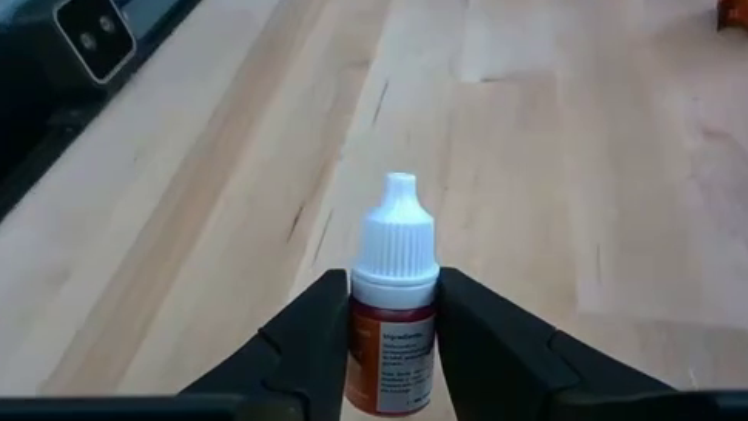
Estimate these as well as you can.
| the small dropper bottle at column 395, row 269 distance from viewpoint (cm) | 9 |
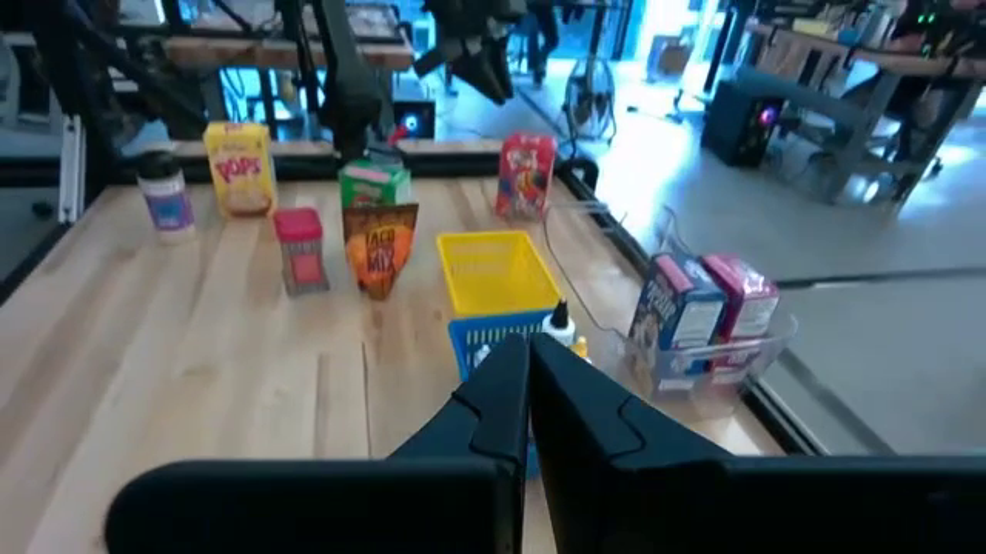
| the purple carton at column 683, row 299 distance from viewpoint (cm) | 41 |
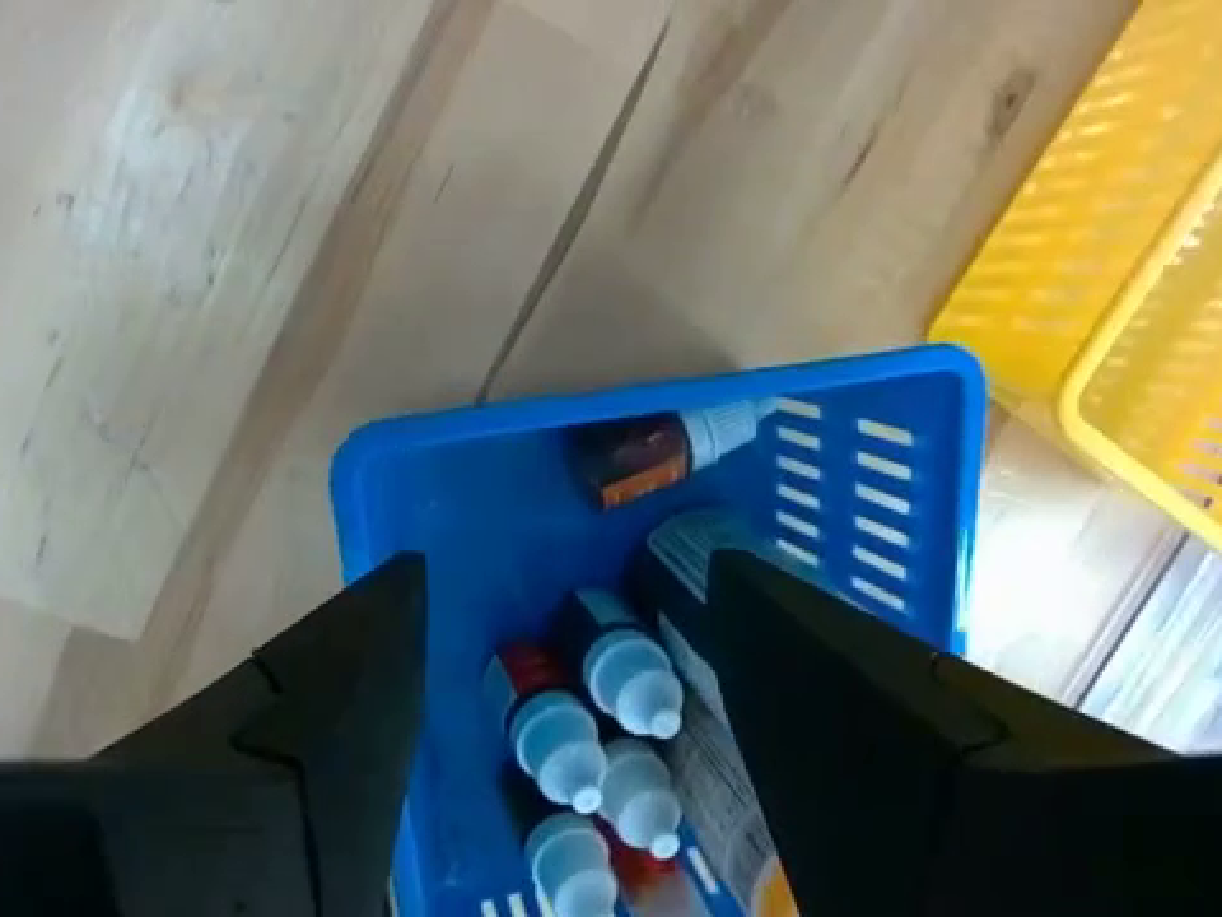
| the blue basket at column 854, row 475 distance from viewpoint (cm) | 17 |
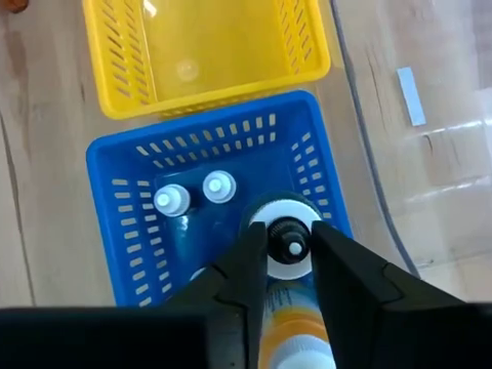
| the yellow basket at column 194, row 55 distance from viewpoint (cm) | 22 |
